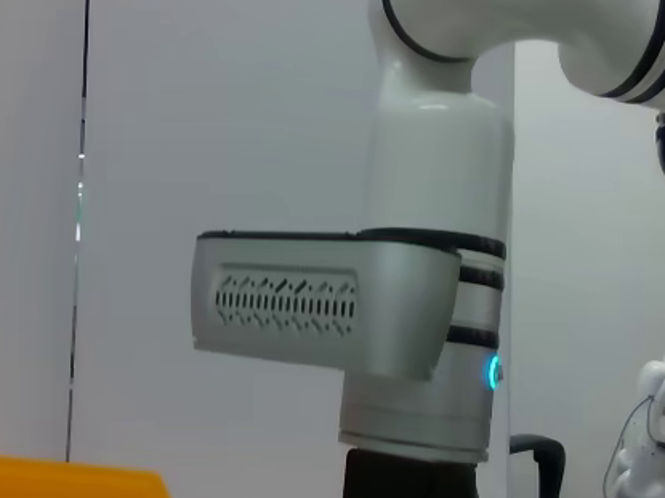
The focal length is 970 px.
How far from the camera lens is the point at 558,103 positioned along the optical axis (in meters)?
2.511

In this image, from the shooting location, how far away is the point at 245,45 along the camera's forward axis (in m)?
0.869

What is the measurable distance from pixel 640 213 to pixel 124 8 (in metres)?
1.828

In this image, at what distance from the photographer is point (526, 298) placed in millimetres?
2493

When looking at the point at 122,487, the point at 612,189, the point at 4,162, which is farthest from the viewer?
the point at 612,189

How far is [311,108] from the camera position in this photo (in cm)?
85.2

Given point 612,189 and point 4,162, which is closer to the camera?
point 4,162

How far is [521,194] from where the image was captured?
8.235 ft

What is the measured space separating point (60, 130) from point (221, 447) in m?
0.319

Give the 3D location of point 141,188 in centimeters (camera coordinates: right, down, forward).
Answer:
(-17.4, -5.6, 88.1)

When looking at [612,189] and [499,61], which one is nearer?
[499,61]

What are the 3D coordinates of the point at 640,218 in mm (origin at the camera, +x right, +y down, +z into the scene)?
(742, -74, 2459)

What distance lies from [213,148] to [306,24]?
136 millimetres

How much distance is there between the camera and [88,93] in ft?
2.941

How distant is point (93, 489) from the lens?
54.1cm

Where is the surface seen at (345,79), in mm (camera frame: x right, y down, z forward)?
(11, -147, 847)

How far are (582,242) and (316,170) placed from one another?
1.748 m

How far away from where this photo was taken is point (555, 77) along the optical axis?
2.517m

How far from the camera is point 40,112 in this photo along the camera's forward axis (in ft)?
2.746

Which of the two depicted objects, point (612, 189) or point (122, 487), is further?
point (612, 189)

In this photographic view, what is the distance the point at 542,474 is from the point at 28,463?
65.19 inches

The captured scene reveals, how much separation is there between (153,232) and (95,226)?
0.058m

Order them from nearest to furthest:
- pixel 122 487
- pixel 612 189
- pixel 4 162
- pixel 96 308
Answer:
pixel 122 487, pixel 4 162, pixel 96 308, pixel 612 189
